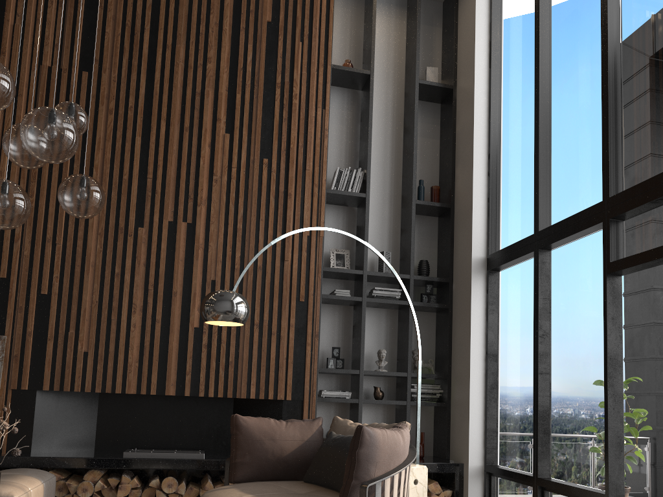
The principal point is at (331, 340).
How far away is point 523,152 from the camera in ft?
17.5

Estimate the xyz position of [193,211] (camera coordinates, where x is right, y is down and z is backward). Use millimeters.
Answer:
(-1299, -1217, -5327)

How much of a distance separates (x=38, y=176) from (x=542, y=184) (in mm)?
4426

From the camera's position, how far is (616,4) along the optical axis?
415cm

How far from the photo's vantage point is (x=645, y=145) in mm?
3822

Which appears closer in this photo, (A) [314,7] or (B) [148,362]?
(B) [148,362]

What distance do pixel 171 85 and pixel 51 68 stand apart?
3.47ft

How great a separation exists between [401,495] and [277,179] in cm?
339

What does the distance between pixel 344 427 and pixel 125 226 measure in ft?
8.97

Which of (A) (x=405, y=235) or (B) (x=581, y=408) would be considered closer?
(B) (x=581, y=408)

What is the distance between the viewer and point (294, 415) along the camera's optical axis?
5.39 metres

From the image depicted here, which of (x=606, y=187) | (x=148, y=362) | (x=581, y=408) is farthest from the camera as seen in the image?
(x=148, y=362)

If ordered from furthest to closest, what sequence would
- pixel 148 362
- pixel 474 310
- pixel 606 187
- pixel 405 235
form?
pixel 405 235, pixel 474 310, pixel 148 362, pixel 606 187

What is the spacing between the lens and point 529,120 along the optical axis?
17.2 ft

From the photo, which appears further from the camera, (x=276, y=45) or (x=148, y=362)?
(x=276, y=45)

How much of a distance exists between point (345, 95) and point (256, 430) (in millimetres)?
4055

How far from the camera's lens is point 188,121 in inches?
211

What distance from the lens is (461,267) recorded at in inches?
230

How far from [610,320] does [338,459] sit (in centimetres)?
211

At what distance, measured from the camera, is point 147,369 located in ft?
16.7

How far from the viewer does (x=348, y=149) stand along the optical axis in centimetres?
626

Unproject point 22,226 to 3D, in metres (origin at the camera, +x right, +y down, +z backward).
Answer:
(-2.72, -1.00, -4.98)

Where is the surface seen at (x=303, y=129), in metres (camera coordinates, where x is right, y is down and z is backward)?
(-0.28, -2.10, -5.62)
